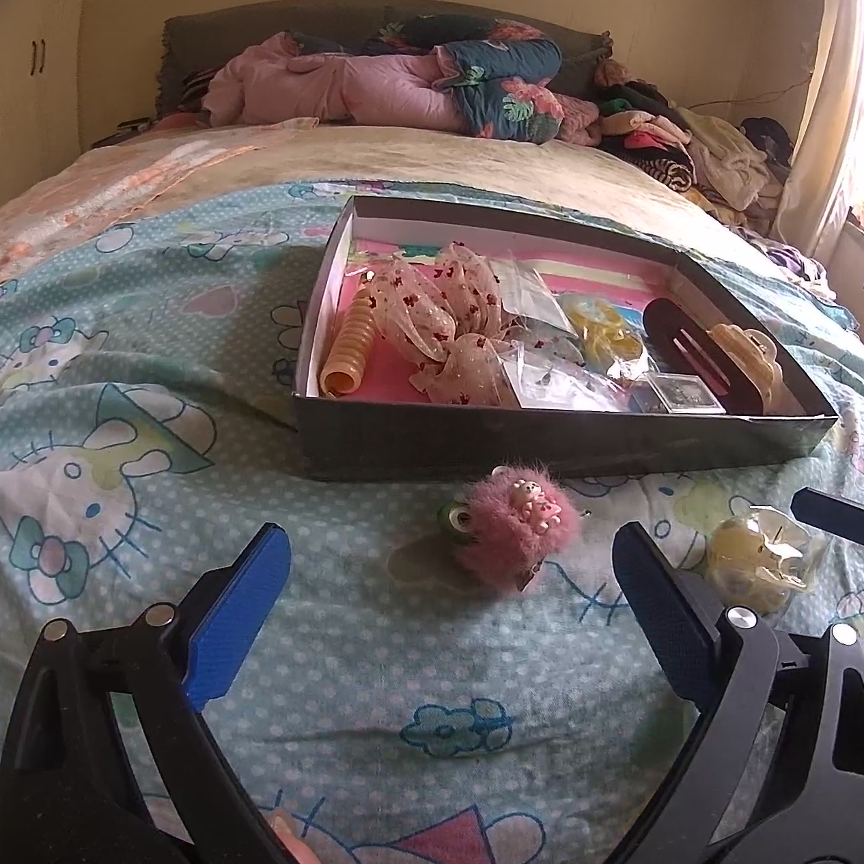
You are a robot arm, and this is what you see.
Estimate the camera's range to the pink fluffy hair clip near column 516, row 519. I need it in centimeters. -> 11.5
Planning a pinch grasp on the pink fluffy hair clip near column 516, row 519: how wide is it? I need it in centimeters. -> 3.7
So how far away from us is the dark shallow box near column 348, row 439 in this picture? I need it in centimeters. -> 13.5
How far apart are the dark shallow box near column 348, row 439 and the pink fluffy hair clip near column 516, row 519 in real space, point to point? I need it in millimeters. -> 59
